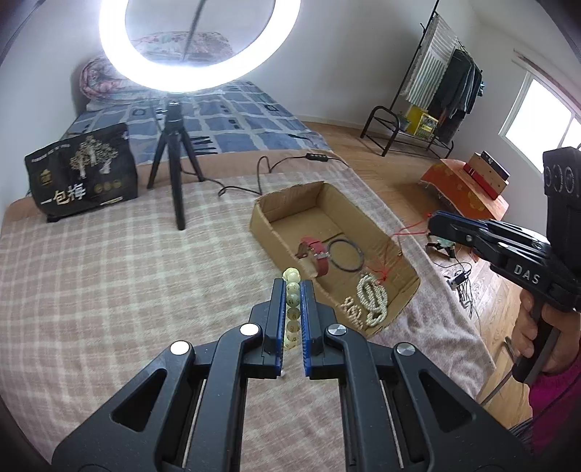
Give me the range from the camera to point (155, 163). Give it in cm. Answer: 34.0 centimetres.
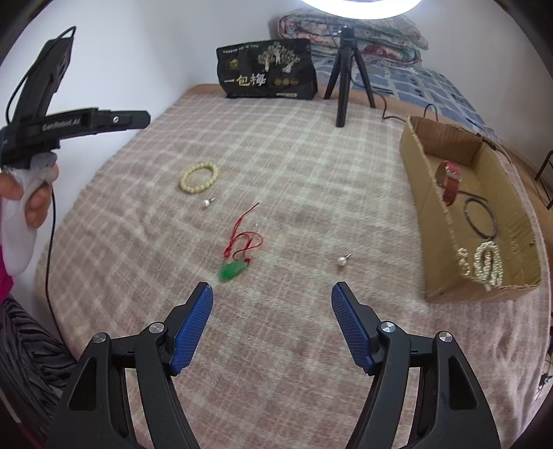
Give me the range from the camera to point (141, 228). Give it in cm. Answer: 25.3 centimetres.
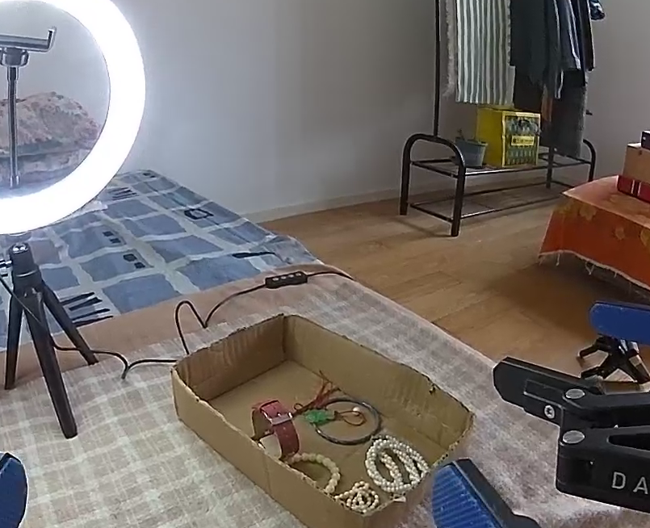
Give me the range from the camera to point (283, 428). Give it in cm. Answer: 40.7 centimetres.
